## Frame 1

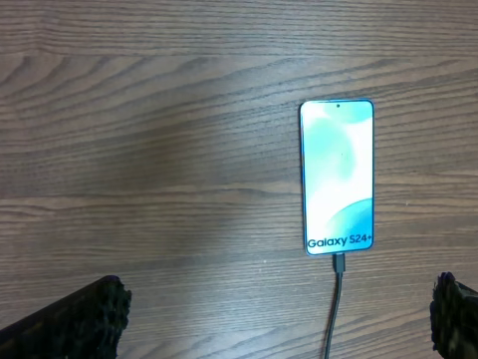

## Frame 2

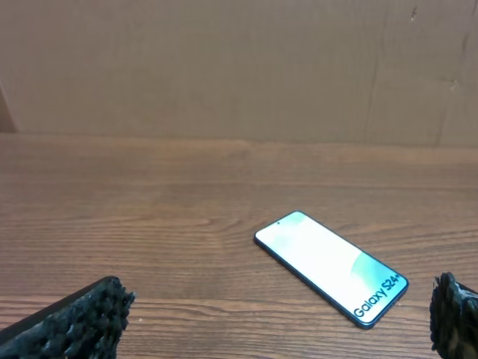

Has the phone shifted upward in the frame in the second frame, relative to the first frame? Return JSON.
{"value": "no"}
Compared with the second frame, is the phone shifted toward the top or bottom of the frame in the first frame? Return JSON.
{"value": "top"}
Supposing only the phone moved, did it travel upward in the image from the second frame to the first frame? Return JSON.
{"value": "yes"}
